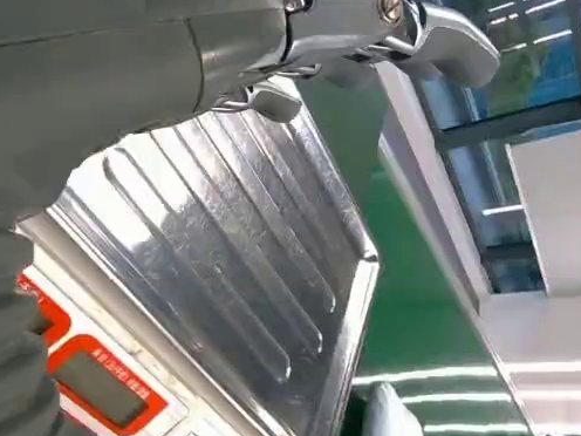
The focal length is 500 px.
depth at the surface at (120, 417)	236mm.
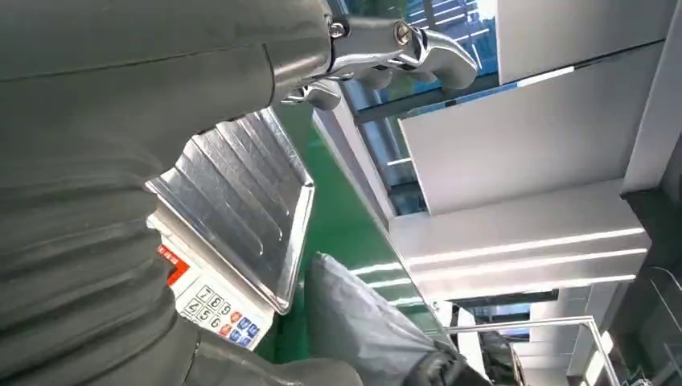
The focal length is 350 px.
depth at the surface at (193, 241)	297mm.
